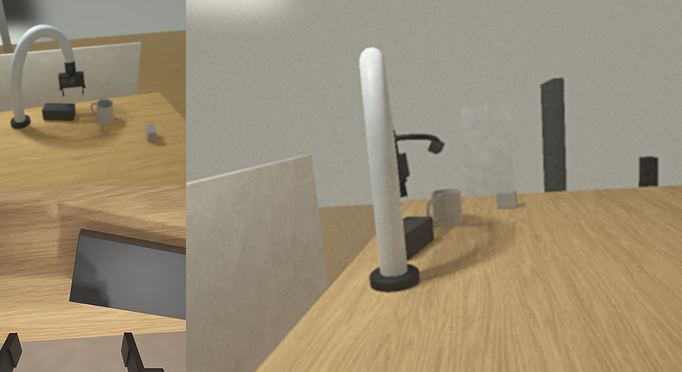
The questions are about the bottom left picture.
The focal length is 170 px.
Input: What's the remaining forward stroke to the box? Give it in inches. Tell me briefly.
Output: About 1.6 in, forward only.
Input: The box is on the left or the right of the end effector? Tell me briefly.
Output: Confirmed: right.
